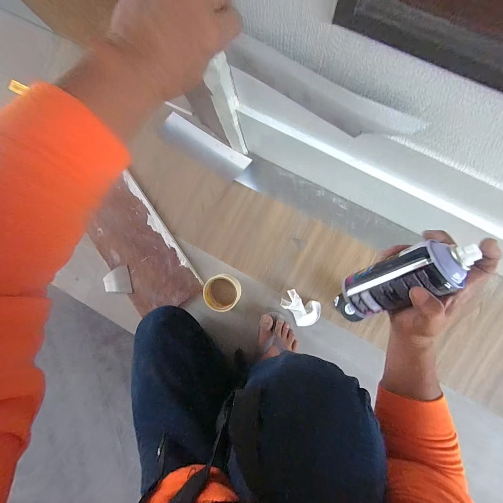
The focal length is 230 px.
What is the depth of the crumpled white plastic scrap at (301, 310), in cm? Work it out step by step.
Edges: (281, 299), (318, 319)
True size ~ 10.9 cm
Apparent size = sqrt((318 - 281)**2 + (319 - 299)**2) = 42 px
Depth = focal length * true size / apparent size = 230 * 10.9 / 42 = 59.7 cm
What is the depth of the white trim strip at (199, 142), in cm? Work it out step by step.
Edges: (163, 122), (244, 172)
True size ~ 25.0 cm
Apparent size = sqrt((244 - 163)**2 + (172 - 122)**2) = 95 px
Depth = focal length * true size / apparent size = 230 * 25.0 / 95 = 60.5 cm
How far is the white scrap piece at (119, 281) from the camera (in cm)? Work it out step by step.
Edges: (102, 280), (131, 280)
True size ~ 7.8 cm
Apparent size = 131 - 102 = 29 px
Depth = focal length * true size / apparent size = 230 * 7.8 / 29 = 61.9 cm
